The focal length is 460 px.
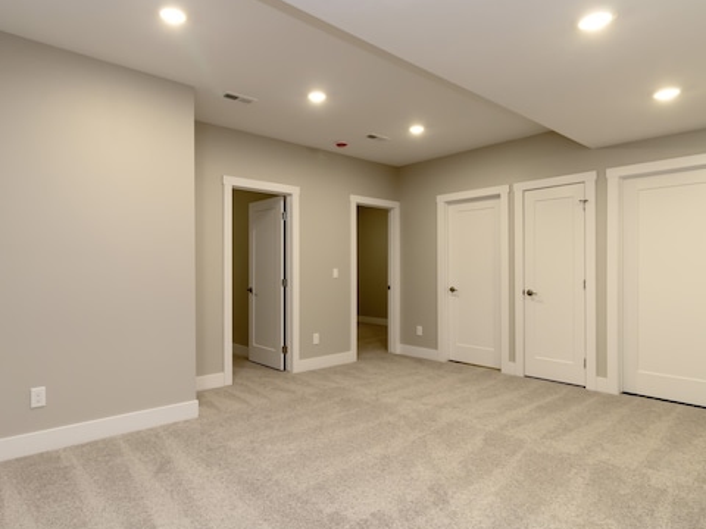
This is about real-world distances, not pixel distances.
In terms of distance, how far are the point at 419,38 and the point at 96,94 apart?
226 cm

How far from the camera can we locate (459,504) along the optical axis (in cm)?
235

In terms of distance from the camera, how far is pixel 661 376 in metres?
4.43

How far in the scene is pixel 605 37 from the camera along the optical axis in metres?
2.59

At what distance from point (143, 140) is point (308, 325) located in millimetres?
2845

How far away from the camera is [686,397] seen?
4.30m

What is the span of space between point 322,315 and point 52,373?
314cm

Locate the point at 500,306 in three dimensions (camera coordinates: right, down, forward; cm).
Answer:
(170, 50, 547)

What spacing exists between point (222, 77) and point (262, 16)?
91cm

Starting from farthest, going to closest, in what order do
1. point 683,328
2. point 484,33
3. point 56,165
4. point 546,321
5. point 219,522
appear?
point 546,321 > point 683,328 > point 56,165 > point 484,33 > point 219,522

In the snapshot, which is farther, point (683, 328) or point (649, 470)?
point (683, 328)

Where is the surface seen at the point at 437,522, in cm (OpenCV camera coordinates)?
(39, 123, 218)

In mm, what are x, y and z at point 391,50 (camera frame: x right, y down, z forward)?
(208, -1199, 2613)

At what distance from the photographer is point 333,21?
228 cm

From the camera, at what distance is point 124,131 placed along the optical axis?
10.6ft

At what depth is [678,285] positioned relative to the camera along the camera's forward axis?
4.35 meters

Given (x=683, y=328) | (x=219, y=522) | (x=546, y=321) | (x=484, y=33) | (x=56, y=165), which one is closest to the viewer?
(x=219, y=522)

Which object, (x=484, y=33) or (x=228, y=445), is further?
(x=228, y=445)

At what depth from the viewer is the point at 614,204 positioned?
4.65 metres

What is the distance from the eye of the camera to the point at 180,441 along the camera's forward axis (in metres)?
3.07

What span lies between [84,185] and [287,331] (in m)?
2.79

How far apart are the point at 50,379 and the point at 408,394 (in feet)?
9.82

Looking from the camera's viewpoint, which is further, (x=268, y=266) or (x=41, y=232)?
(x=268, y=266)
